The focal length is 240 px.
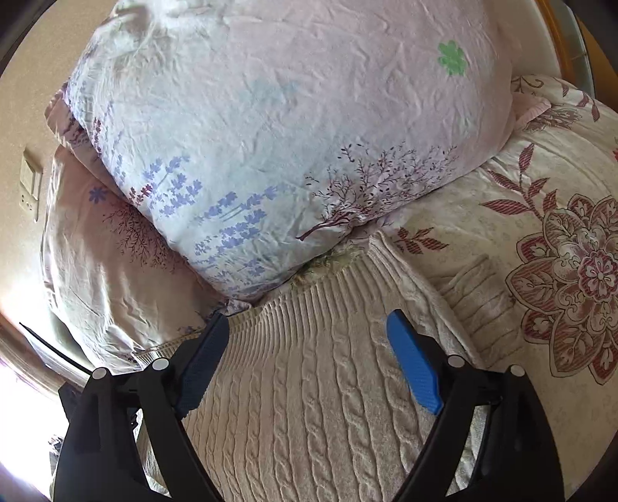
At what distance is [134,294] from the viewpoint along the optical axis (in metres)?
0.218

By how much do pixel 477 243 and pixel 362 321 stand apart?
0.321 feet

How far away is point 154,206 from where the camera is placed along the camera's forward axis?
0.593ft

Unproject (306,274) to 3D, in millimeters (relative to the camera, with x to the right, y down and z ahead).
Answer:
(-2, 23, 233)

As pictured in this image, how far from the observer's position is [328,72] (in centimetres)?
9.8

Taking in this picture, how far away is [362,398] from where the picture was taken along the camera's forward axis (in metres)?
0.114

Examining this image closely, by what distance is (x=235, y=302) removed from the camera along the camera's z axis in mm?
253

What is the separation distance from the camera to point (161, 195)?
0.168 m

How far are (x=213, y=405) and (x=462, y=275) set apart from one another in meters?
0.229

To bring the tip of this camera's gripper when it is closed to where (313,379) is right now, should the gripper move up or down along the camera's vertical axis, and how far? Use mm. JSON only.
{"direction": "down", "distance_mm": 48}

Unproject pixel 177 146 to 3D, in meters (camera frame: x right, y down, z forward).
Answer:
(-0.089, -0.071, 0.133)

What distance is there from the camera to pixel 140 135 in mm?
132

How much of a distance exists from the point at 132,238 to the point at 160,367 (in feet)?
0.696

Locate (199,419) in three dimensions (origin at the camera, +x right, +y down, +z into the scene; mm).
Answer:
(-108, 167, 173)

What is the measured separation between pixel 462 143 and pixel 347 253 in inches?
5.38

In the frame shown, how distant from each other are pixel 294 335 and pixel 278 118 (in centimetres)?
16.0

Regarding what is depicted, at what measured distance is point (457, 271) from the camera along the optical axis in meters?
0.137

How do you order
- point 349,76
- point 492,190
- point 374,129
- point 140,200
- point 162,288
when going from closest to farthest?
1. point 349,76
2. point 374,129
3. point 492,190
4. point 140,200
5. point 162,288

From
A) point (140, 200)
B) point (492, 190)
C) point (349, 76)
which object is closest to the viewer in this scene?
point (349, 76)

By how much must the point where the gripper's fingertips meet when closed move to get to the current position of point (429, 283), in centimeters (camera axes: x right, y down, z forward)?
(7.2, -1.7, 0.1)

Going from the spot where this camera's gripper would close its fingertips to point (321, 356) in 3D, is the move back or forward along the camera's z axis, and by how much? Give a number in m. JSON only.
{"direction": "forward", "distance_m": 0.024}

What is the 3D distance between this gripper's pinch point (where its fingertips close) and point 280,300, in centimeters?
10.5

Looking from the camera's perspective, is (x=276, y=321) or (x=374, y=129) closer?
(x=374, y=129)

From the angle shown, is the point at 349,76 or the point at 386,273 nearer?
the point at 349,76

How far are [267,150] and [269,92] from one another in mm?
35

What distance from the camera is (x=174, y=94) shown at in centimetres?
11.1

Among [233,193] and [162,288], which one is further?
[162,288]
